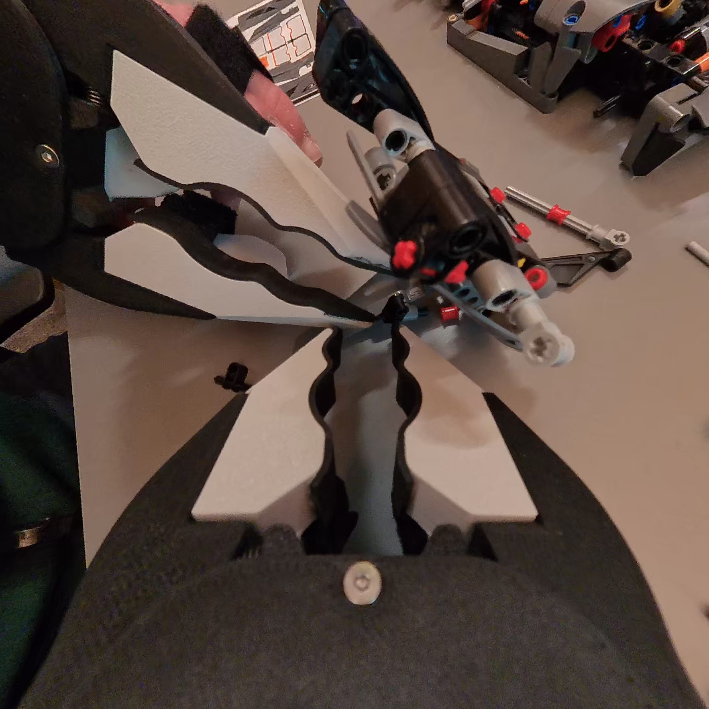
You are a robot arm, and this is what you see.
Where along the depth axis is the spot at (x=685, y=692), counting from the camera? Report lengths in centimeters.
4.0 cm
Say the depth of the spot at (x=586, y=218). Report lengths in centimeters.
15.7 cm
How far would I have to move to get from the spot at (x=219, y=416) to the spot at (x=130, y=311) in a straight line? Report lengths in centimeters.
18.9 cm
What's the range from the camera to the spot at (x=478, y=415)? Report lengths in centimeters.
8.5 cm
